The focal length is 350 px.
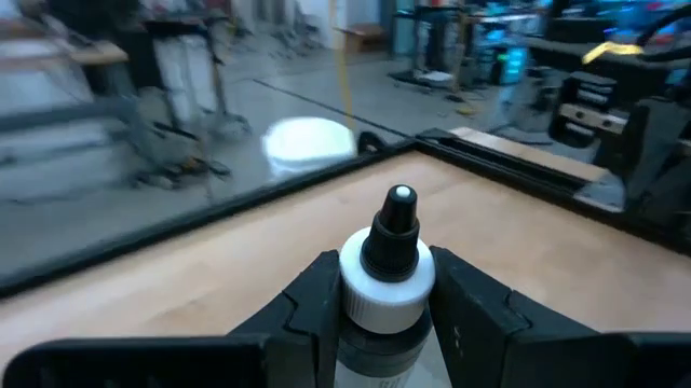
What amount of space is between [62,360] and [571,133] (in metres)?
0.345

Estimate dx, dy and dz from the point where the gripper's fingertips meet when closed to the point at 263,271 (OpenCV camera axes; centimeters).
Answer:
(-10.2, 6.0, 27.2)

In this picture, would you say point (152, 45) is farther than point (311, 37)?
No

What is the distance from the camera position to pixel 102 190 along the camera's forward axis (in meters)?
2.269

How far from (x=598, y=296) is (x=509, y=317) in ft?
1.188

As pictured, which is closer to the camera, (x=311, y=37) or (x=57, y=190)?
(x=57, y=190)

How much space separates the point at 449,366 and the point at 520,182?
0.503 meters

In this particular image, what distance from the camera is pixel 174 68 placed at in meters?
2.786

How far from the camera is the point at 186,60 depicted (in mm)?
2866

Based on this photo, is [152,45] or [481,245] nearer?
[481,245]

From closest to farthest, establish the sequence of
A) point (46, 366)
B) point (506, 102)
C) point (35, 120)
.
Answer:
point (46, 366)
point (35, 120)
point (506, 102)

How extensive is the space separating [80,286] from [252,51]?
5415mm

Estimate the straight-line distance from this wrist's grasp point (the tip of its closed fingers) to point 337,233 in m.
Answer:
0.333

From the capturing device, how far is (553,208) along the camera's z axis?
0.486 metres

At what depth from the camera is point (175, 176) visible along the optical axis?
247.4 cm

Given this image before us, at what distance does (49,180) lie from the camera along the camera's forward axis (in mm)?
2367

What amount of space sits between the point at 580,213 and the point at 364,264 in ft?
1.610

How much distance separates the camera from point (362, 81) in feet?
16.135

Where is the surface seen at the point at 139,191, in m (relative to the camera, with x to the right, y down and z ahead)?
(-1.355, -0.047, 2.263)

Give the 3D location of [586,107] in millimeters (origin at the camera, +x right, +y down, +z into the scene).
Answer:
(188, -72, 273)

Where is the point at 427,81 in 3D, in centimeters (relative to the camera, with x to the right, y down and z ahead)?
(103.4, -153.7, 457.9)

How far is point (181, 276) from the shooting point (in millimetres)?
373

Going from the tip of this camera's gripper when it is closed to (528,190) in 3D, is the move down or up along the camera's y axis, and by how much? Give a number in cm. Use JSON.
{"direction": "up", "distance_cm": 3.1}

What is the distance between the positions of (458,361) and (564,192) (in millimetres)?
495

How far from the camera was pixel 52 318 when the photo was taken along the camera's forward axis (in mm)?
324

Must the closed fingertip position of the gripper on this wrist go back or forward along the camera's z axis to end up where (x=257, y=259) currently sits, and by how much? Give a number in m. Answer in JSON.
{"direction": "forward", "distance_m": 0.288}

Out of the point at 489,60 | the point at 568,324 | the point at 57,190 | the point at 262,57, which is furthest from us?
the point at 262,57
